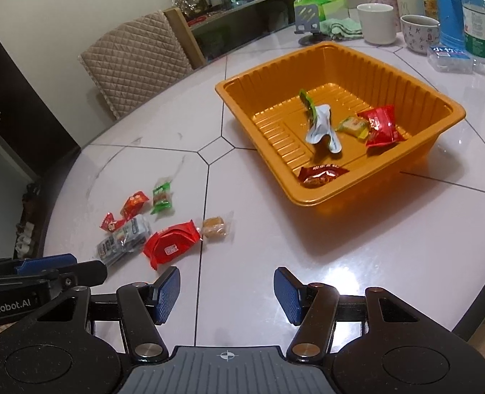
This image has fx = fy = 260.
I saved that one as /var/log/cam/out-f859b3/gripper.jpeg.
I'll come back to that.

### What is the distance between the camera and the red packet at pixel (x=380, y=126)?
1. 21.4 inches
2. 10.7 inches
2.

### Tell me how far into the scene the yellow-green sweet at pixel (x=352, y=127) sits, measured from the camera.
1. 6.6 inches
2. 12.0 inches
2.

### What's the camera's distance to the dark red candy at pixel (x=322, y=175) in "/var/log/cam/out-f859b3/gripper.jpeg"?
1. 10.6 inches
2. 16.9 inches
1.

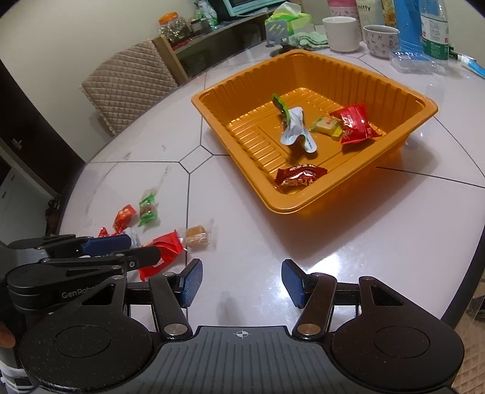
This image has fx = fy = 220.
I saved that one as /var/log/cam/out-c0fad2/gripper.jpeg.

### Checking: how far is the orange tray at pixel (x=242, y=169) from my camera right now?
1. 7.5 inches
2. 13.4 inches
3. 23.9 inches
1.

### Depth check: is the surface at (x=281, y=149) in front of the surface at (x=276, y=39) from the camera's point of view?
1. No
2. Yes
2.

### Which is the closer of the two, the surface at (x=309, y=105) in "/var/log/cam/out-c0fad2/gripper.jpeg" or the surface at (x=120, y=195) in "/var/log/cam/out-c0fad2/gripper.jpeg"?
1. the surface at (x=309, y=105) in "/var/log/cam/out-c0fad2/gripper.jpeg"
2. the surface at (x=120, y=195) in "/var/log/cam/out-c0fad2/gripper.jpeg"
1.

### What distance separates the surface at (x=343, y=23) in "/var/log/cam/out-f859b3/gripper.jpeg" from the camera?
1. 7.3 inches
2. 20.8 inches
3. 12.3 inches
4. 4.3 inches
2.

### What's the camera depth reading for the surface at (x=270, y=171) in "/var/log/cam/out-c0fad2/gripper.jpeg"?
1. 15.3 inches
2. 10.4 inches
2.

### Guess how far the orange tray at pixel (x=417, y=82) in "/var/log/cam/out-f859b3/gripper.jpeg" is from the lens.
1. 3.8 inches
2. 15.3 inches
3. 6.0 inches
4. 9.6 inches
4.

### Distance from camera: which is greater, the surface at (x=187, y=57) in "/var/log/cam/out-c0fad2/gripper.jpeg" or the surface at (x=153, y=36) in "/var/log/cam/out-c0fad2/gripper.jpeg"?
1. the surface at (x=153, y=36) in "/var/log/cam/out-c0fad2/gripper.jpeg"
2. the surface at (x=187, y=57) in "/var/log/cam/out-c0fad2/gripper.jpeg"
2.

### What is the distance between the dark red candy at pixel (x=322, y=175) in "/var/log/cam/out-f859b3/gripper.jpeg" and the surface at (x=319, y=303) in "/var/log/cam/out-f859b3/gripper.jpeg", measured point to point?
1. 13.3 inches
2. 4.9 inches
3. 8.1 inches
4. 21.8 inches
3.

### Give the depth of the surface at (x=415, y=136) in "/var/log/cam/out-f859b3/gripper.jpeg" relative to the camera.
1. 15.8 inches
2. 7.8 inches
2.

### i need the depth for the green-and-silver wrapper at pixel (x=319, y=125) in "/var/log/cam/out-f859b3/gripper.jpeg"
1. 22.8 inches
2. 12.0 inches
2.

